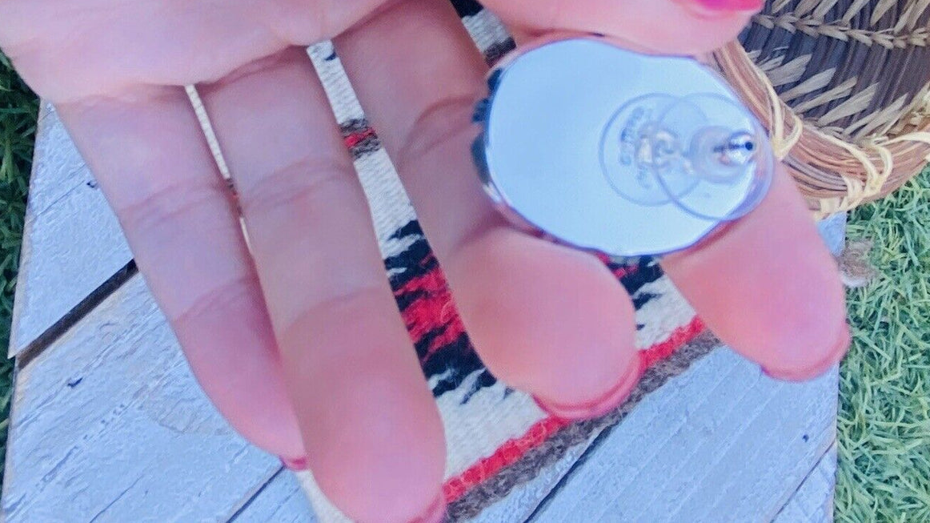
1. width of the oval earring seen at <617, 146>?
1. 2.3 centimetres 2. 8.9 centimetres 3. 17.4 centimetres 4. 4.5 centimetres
1. 2.3 centimetres
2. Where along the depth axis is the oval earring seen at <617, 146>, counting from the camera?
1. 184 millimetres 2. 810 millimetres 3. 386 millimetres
1. 184 millimetres
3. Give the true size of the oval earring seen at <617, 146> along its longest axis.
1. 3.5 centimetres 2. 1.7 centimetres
1. 3.5 centimetres
